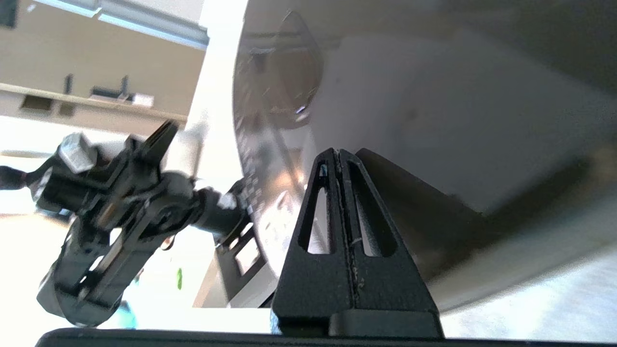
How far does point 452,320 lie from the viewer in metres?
0.26

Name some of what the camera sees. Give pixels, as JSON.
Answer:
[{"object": "glossy lid", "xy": [434, 121]}]

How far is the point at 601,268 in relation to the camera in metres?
0.19
